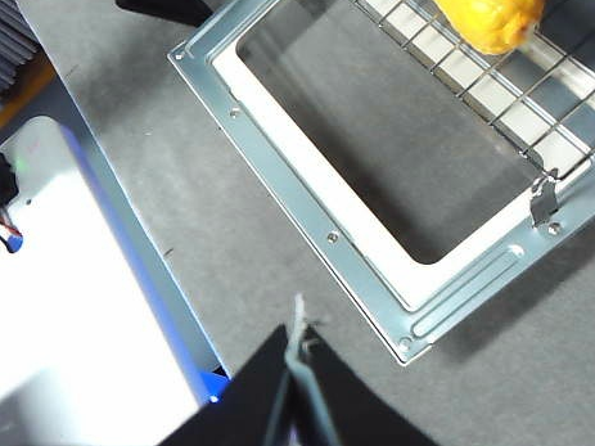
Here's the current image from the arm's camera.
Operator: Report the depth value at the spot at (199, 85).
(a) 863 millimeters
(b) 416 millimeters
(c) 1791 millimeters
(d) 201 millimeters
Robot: b
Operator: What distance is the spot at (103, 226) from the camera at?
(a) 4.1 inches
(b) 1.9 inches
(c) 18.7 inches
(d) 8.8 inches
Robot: c
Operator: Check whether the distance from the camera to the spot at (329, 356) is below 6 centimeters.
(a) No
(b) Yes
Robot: a
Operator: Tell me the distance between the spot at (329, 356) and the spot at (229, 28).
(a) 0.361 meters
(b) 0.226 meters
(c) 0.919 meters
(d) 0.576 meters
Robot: a
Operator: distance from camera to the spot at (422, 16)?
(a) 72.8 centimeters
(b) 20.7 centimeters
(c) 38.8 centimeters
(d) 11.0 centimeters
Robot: c
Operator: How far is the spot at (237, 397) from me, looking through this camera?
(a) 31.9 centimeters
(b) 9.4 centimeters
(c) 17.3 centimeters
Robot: b
